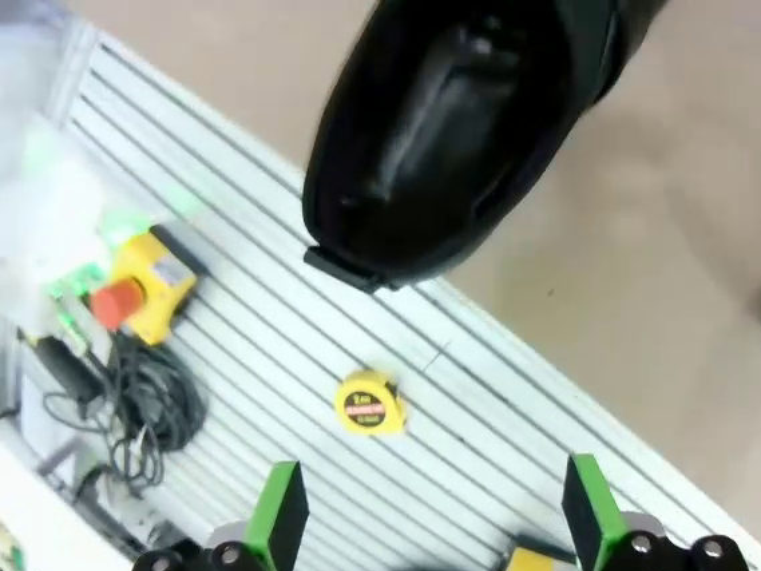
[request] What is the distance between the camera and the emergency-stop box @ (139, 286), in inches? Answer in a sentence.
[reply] The z-distance from the camera to the emergency-stop box @ (139, 286) is 15 inches.
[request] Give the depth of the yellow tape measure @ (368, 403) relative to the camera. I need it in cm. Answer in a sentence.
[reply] Relative to the camera, the yellow tape measure @ (368, 403) sits at a depth of 42 centimetres.
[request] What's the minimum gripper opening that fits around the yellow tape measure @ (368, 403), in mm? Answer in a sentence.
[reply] From the image, the width of the yellow tape measure @ (368, 403) is estimated at 62 millimetres.
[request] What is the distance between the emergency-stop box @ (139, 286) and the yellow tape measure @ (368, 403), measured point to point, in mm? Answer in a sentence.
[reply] Measured point to point, the emergency-stop box @ (139, 286) and the yellow tape measure @ (368, 403) are 236 millimetres apart.
